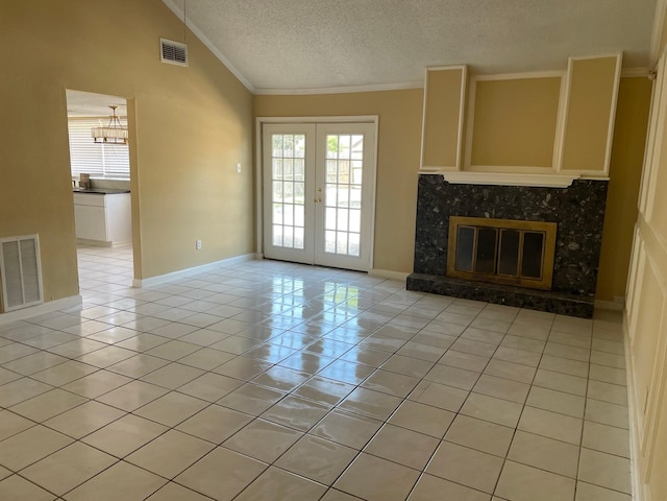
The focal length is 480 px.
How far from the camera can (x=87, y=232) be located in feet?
25.8

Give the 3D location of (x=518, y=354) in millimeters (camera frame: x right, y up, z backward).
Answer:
(1475, -827, -3801)

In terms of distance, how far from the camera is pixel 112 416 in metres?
2.74

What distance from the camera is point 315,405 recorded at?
293cm

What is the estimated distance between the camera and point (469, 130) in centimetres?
547

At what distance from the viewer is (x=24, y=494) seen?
2115 millimetres

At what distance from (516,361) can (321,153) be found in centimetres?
391

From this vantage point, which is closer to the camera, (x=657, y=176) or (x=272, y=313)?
(x=657, y=176)

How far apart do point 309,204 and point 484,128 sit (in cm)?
255

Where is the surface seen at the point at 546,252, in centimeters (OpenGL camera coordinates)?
(224, -2, -502)

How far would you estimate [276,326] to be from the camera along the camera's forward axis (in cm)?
431

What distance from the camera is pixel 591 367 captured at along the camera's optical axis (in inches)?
141

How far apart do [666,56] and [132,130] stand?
4807 millimetres

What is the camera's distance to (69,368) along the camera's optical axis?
3328mm

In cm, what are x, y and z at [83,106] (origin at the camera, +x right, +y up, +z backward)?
(-373, 214, -712)

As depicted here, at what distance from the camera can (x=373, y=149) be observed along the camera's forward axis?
613cm

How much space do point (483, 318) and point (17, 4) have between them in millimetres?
4950

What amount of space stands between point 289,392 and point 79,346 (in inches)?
72.4

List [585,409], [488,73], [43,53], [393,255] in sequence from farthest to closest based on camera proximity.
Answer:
[393,255]
[488,73]
[43,53]
[585,409]

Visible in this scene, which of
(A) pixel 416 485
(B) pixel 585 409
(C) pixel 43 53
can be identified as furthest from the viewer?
(C) pixel 43 53

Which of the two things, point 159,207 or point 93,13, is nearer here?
point 93,13

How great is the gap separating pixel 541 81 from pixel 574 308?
2401 mm

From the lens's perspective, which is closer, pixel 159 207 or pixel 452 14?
pixel 452 14
